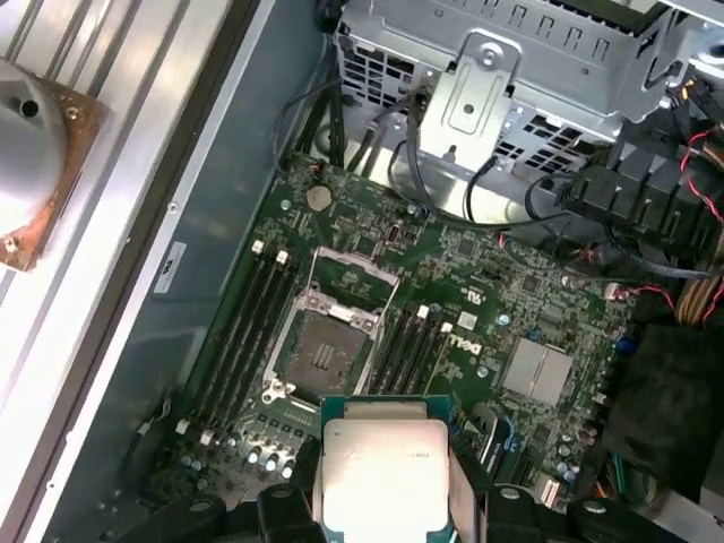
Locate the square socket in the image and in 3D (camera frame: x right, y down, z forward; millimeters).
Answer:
(321, 350), at (-30, 57, 353)

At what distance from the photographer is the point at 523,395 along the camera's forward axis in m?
0.345

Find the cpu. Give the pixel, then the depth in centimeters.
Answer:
[379, 468], 15.1 centimeters

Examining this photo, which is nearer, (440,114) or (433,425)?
(433,425)

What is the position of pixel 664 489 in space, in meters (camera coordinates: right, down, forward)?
(0.195, 0.136, 0.285)

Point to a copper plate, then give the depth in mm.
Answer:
(79, 143), 374 mm

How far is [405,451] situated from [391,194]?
244 mm

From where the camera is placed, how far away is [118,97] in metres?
0.384

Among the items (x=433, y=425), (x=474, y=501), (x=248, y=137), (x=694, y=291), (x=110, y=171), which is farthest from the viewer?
(x=110, y=171)

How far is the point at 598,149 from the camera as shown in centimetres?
29.6

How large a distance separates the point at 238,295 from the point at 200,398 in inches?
3.36

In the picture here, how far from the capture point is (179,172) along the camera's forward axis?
0.684 feet

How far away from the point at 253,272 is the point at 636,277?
0.301 meters

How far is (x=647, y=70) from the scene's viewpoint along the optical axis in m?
0.250

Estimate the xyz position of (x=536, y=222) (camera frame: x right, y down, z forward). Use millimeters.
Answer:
(134, -42, 341)

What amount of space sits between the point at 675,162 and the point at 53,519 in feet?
1.297

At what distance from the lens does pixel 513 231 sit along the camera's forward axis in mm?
368

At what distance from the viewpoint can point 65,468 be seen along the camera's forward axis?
202mm

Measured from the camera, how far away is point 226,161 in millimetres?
244

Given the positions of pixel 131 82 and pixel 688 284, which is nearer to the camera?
pixel 688 284
